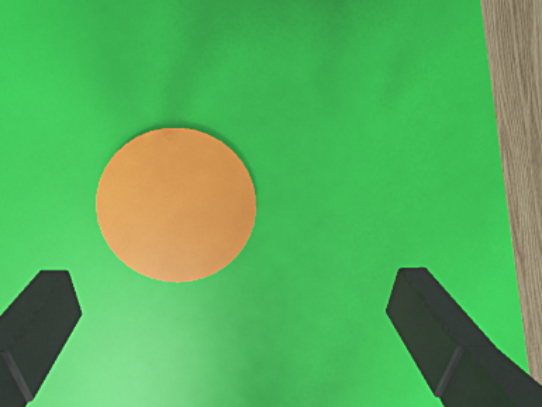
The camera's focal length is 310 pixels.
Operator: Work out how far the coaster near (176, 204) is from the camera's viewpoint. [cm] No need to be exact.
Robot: 17 centimeters
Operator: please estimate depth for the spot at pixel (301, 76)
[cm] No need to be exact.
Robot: 18 centimeters
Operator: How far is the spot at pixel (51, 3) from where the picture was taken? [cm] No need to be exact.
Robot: 15 centimeters
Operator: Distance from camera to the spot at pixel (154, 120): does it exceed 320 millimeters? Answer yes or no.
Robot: no
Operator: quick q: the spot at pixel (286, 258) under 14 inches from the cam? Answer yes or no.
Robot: yes
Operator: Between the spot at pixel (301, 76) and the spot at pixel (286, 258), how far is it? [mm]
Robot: 110 millimeters
